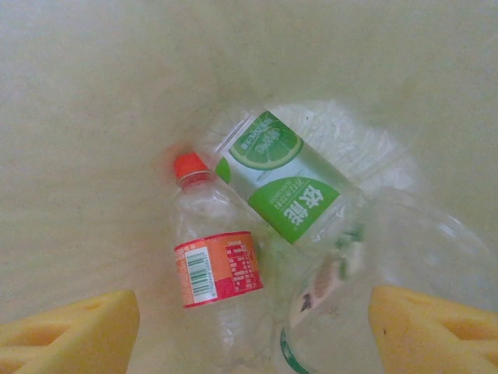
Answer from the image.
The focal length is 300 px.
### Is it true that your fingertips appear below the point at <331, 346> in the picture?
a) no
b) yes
a

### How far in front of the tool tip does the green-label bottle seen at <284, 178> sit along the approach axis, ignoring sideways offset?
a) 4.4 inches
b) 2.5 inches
a

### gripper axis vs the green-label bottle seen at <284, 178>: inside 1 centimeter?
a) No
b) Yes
a

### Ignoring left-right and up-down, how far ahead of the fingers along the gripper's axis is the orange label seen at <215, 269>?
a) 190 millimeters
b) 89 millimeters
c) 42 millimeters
b

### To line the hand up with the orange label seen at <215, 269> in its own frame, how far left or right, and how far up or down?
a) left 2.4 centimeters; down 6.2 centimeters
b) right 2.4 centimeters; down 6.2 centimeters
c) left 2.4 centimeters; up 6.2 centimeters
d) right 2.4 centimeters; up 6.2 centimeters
a

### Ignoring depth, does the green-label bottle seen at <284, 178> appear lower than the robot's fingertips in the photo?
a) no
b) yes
a

